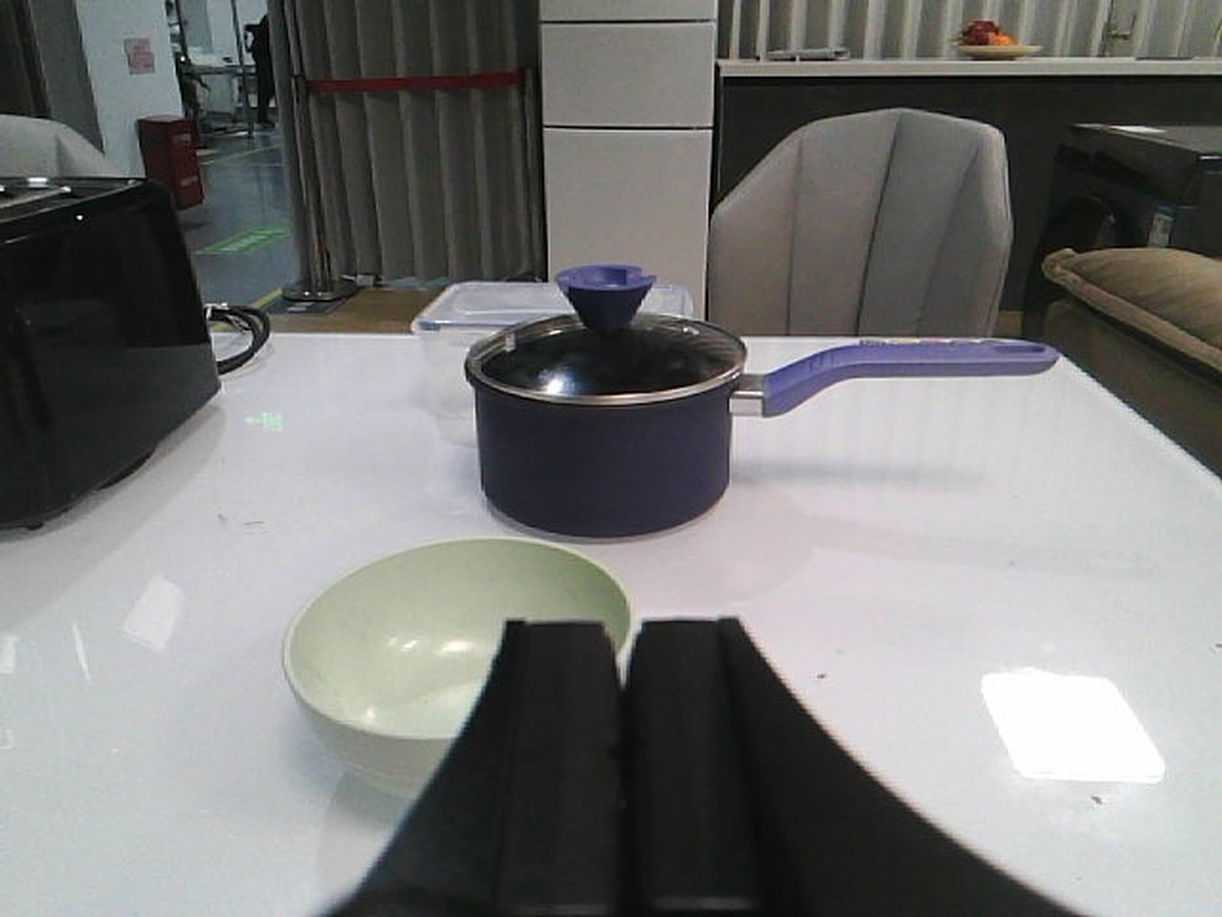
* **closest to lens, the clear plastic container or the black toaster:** black toaster
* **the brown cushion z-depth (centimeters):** 138.1
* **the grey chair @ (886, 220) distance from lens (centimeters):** 154.5
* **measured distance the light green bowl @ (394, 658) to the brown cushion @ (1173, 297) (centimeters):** 135.8
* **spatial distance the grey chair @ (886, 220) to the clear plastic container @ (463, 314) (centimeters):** 104.9
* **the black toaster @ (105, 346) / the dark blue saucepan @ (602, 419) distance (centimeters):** 32.3
